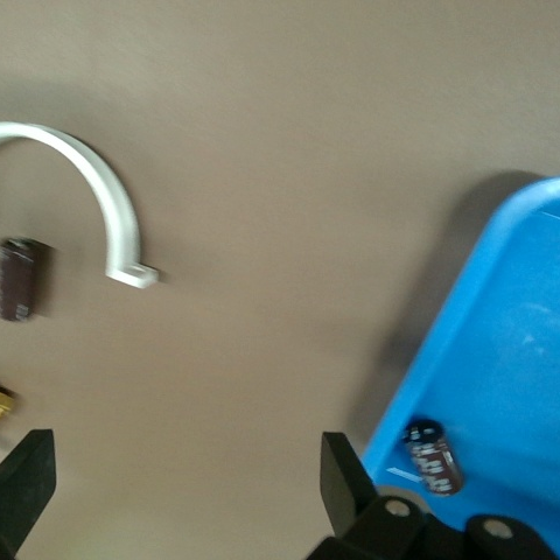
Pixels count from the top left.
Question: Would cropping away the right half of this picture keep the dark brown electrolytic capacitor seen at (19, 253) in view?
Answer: Yes.

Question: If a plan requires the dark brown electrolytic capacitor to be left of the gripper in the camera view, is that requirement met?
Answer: Yes.

